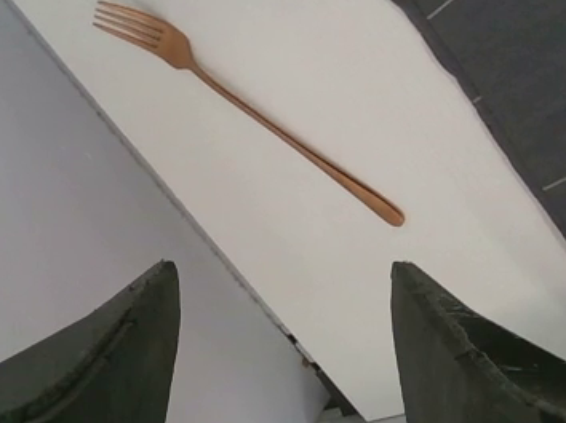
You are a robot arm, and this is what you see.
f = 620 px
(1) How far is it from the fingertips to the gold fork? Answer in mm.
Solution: Approximately 267 mm.
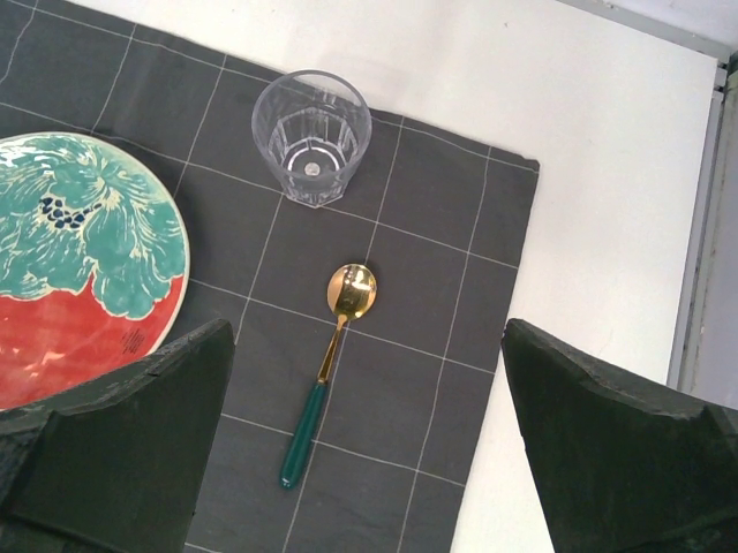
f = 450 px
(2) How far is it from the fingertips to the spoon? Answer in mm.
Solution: Approximately 222 mm.
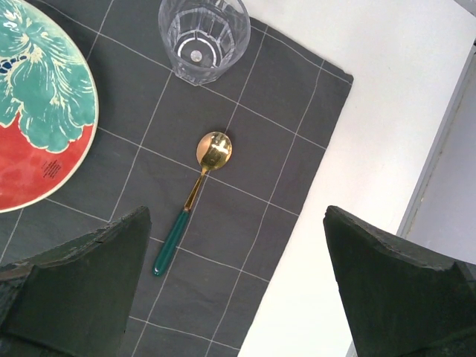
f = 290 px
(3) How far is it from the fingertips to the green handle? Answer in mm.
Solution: Approximately 228 mm.
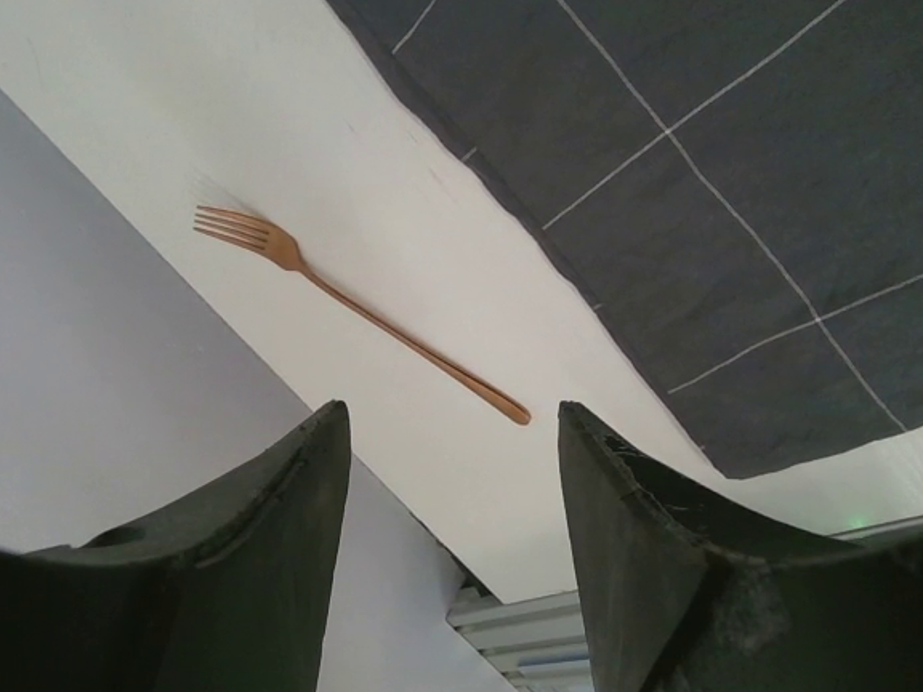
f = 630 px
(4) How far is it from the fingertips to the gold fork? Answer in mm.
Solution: Approximately 248 mm.
